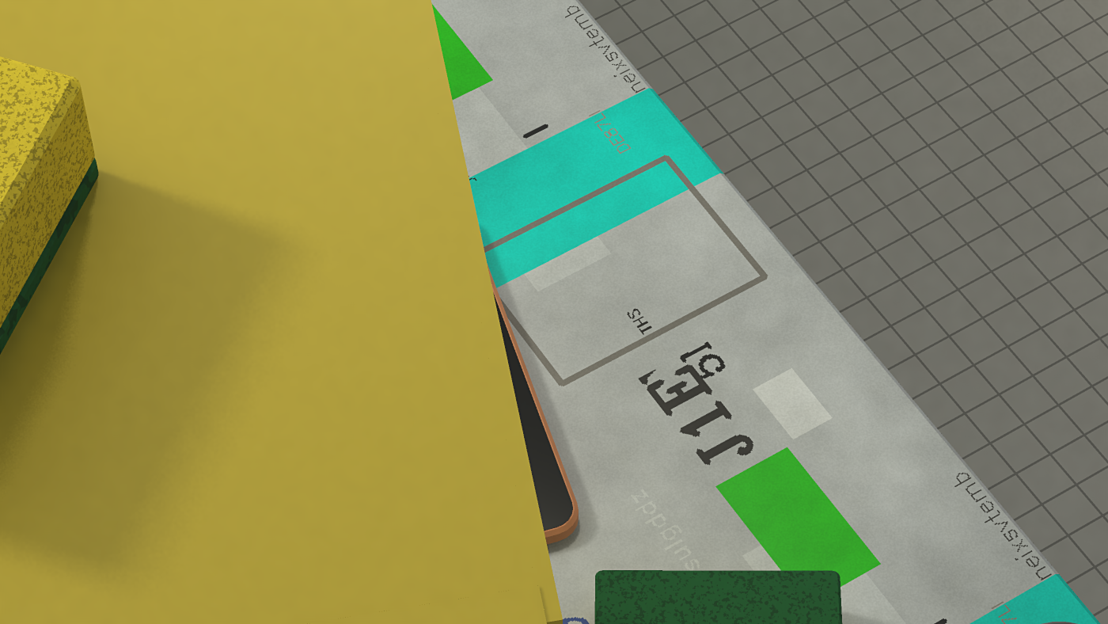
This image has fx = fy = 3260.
**In this picture, how far from the camera is the surface at (644, 606)?**
1.14 meters

**What's the z-distance of the surface at (868, 310) from the camera?**
2.27 meters

**How far away does the surface at (809, 20) sit from the point where this was shot?**
2.43 meters

**I want to know how far the surface at (942, 66) is from the camera.**
2.40 meters

**Find the distance between the surface at (332, 214) and the camera.**
0.75 meters

**The surface at (536, 486) — depth?**
1.19 meters

